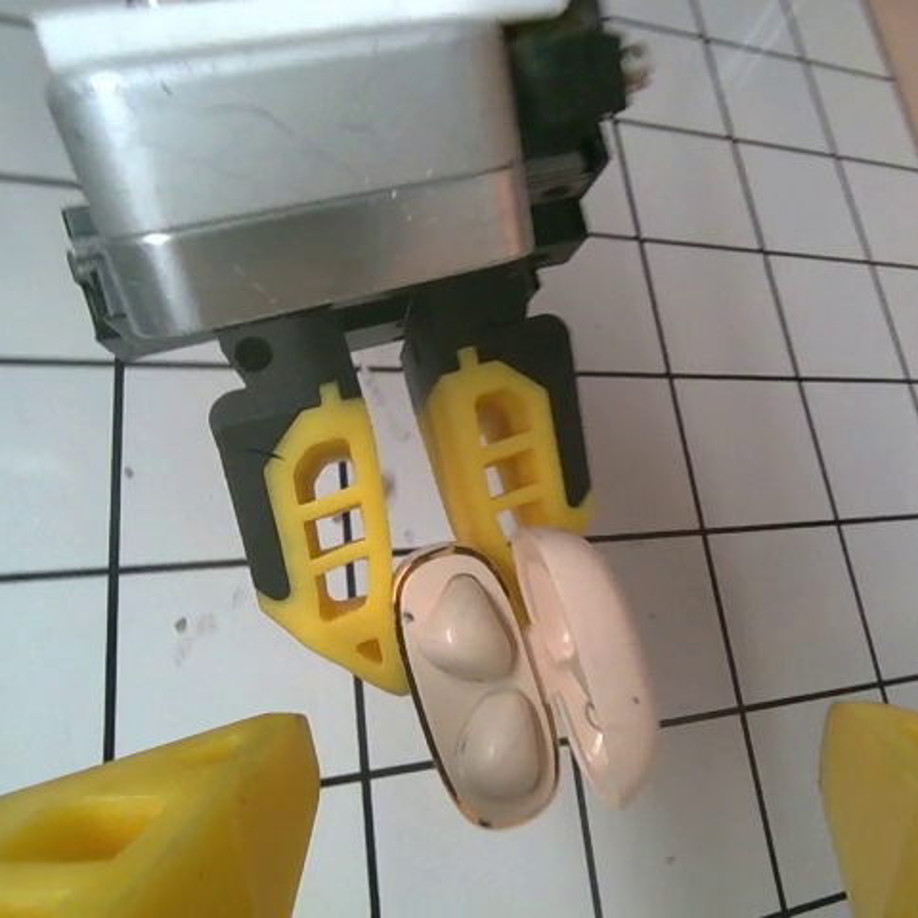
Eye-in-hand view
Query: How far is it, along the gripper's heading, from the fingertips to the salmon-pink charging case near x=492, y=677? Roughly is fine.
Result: 4 centimetres.
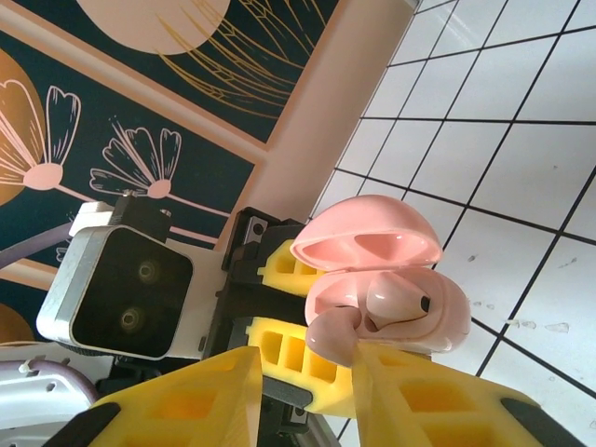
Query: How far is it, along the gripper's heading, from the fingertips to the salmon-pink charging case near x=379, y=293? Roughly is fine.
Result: 1 centimetre.
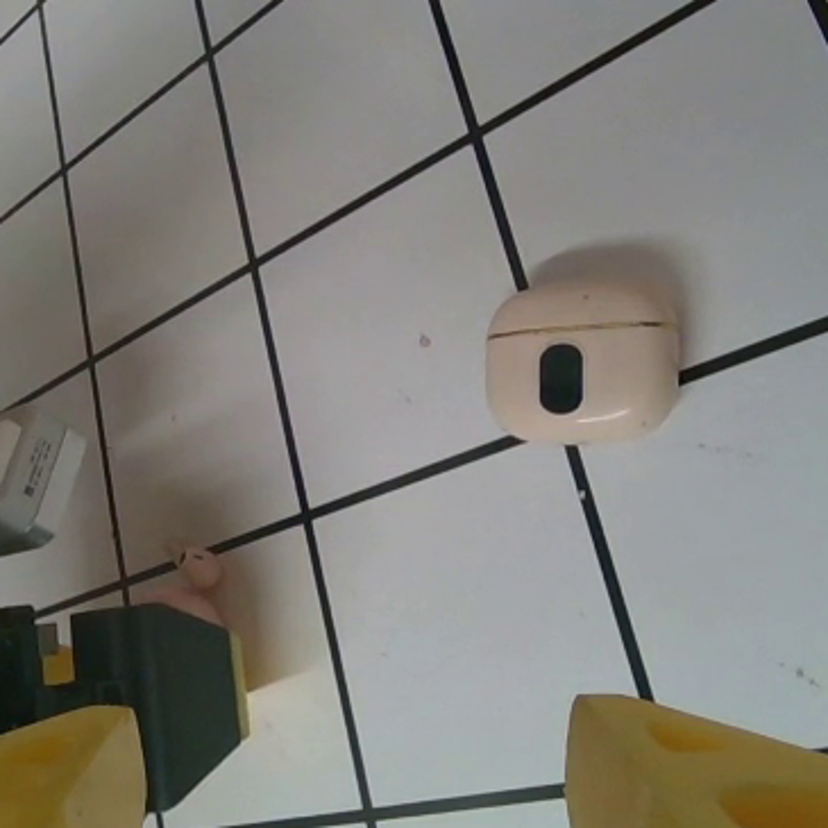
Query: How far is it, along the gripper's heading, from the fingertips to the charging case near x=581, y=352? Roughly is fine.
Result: 15 centimetres.
